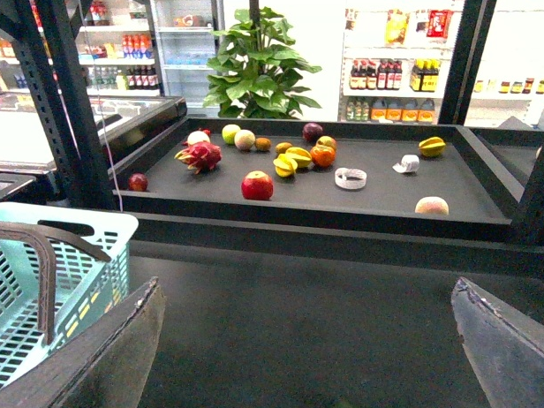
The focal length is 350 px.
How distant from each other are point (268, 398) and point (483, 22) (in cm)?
178.6

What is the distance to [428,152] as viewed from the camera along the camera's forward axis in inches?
51.12

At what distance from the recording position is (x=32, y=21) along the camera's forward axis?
2.309 ft

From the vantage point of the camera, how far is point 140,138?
132.3 cm

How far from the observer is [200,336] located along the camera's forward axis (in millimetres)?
627

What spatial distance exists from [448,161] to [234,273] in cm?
93.2

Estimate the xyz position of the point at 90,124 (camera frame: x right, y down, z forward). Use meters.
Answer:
(-0.445, -0.196, 0.858)

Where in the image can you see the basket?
[78,257]

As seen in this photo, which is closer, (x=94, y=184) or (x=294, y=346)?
(x=294, y=346)

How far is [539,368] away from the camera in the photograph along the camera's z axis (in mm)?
70

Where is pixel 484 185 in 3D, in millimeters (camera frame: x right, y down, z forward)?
(657, -56, 1082)

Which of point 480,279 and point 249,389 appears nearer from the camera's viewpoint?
point 249,389

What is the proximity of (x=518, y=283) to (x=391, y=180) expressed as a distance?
509 millimetres

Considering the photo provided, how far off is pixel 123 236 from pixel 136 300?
51.7 cm

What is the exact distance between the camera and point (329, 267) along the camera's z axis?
78.2cm

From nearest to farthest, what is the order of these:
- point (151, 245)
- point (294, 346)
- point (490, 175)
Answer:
point (294, 346) → point (151, 245) → point (490, 175)

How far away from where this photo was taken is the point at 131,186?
1.09m

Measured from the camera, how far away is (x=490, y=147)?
1317 millimetres
